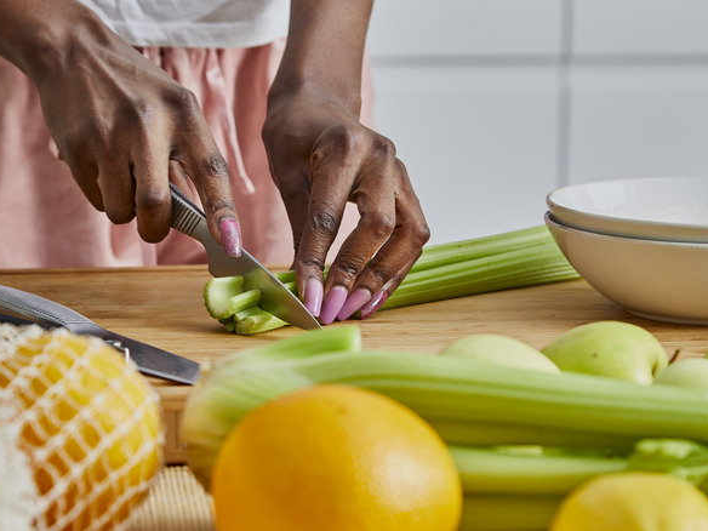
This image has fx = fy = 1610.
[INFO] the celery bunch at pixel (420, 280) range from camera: 119.5 cm
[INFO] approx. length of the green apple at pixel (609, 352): 6.6 cm
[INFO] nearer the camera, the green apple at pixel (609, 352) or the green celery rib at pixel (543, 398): The green celery rib
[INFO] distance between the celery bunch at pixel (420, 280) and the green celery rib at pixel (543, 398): 46.9 cm
